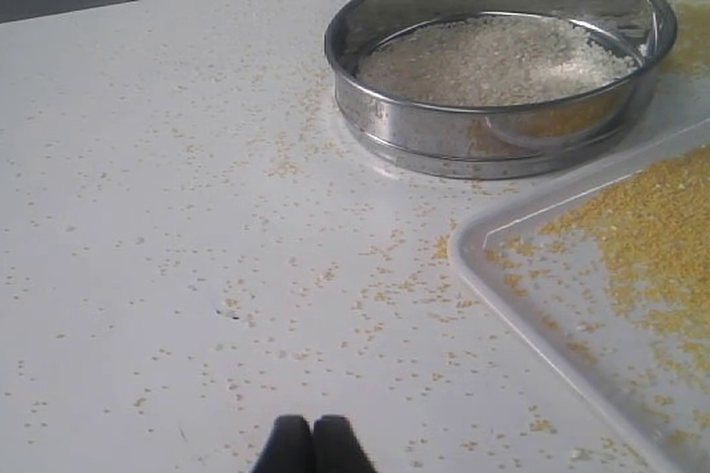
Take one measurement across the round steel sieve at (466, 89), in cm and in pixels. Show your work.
True size ≈ 17.8 cm
Edges: (335, 89), (653, 89)
Size in pixels = 653 − 335 = 318 px
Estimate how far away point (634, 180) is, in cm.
35.0
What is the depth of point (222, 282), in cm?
34.4
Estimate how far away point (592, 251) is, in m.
0.318
